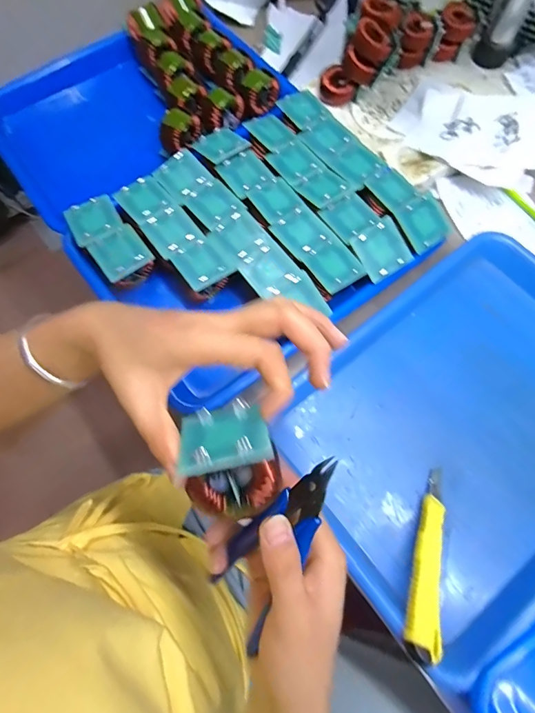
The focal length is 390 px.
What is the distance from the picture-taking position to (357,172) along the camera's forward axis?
0.400 meters

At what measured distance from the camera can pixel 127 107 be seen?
56.1 cm

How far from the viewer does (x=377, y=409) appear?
0.353 m

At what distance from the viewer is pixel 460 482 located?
33.1cm

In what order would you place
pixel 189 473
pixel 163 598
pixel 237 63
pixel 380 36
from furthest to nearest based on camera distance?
pixel 237 63 → pixel 380 36 → pixel 163 598 → pixel 189 473

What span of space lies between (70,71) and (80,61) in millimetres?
18

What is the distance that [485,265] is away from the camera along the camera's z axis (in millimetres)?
393

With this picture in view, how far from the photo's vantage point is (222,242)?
36.9cm

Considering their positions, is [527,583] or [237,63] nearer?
[527,583]

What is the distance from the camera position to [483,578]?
0.307 meters

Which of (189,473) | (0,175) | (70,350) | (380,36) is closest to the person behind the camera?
(189,473)

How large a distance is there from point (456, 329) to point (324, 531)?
260mm

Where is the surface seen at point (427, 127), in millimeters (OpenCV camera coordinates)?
(185, -264, 447)

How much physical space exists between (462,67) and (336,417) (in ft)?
1.557

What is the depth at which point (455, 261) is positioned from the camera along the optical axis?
38.6cm

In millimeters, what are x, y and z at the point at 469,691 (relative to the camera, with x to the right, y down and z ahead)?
(135, 224, 259)

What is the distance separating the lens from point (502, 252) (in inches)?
15.41

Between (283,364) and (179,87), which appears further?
(179,87)

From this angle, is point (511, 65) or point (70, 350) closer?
point (70, 350)

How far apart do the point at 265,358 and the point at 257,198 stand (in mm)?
251

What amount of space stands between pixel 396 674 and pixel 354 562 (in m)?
0.163

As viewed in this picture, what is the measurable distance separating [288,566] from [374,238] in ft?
0.950

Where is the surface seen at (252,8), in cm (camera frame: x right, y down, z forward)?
(-2.2, -50.7, 56.5)
